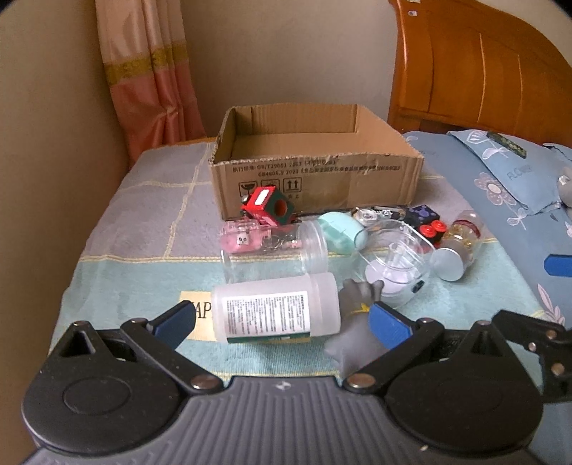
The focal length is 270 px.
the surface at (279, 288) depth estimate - 17 cm
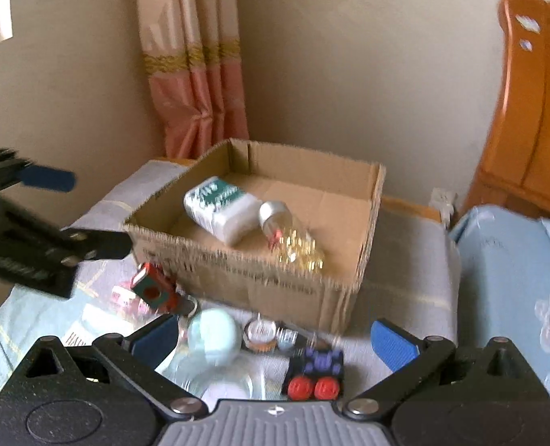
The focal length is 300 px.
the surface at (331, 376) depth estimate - 22 cm
